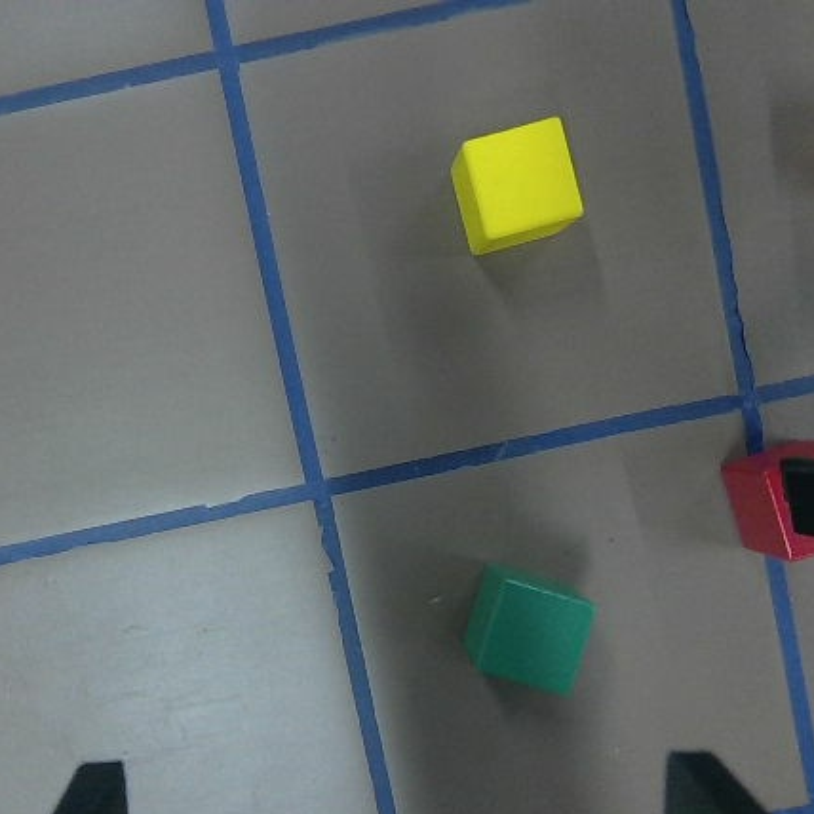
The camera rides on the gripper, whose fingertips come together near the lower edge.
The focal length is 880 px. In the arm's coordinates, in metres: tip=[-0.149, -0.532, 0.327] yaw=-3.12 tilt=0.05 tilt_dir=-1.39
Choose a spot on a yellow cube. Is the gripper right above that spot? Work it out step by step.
Yellow cube: at (512, 175)
Going straight down, the gripper lands at: (349, 530)
Gap right in the picture: about 0.080 m
Gap up in the picture: about 0.180 m
Picture right, in the arm's axes = (cos(yaw), sin(yaw)) = (cos(-3.12), sin(-3.12)) = (-1.000, -0.022)
Picture up, in the arm's axes = (-sin(yaw), cos(yaw)) = (0.022, -1.000)
Move = gap right * picture right + gap up * picture up = 0.080 * (-1.000, -0.022) + 0.180 * (0.022, -1.000) = (-0.076, -0.182) m
Target = tip + move = (-0.149, -0.532) + (-0.076, -0.182) = (-0.225, -0.714) m
Length of the move = sqrt((-0.076)^2 + (-0.182)^2) = 0.197 m
Lined up (within 0.02 m)? 0.197 >= 0.02, so no
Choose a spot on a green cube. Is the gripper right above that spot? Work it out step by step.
Green cube: at (529, 628)
Going straight down, the gripper lands at: (349, 530)
Gap right in the picture: about 0.089 m
Gap up in the picture: about -0.044 m
Picture right, in the arm's axes = (cos(yaw), sin(yaw)) = (cos(-3.12), sin(-3.12)) = (-1.000, -0.022)
Picture up, in the arm's axes = (-sin(yaw), cos(yaw)) = (0.022, -1.000)
Move = gap right * picture right + gap up * picture up = 0.089 * (-1.000, -0.022) + (-0.044) * (0.022, -1.000) = (-0.090, 0.042) m
Target = tip + move = (-0.149, -0.532) + (-0.090, 0.042) = (-0.239, -0.490) m
Length of the move = sqrt((-0.090)^2 + 0.042^2) = 0.099 m
Lined up (within 0.02 m)? 0.099 >= 0.02, so no
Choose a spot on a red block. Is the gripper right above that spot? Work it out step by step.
Red block: at (754, 480)
Going straight down, the gripper lands at: (349, 530)
Gap right in the picture: about 0.209 m
Gap up in the picture: about 0.029 m
Picture right, in the arm's axes = (cos(yaw), sin(yaw)) = (cos(-3.12), sin(-3.12)) = (-1.000, -0.022)
Picture up, in the arm's axes = (-sin(yaw), cos(yaw)) = (0.022, -1.000)
Move = gap right * picture right + gap up * picture up = 0.209 * (-1.000, -0.022) + 0.029 * (0.022, -1.000) = (-0.208, -0.034) m
Target = tip + move = (-0.149, -0.532) + (-0.208, -0.034) = (-0.357, -0.566) m
Length of the move = sqrt((-0.208)^2 + (-0.034)^2) = 0.211 m
Lined up (within 0.02 m)? 0.211 >= 0.02, so no
